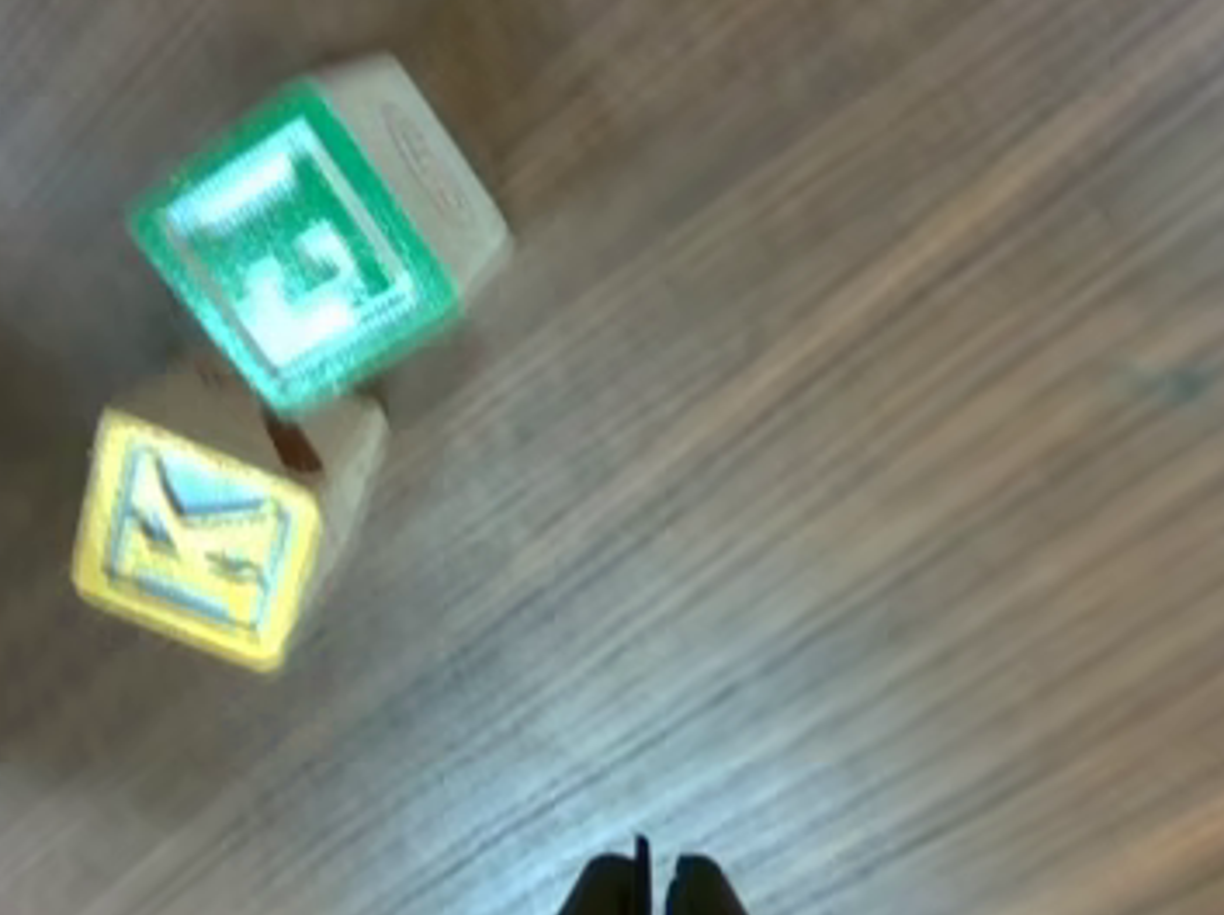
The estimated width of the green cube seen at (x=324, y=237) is 3.9cm.
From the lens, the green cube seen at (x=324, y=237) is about 12.8cm away.
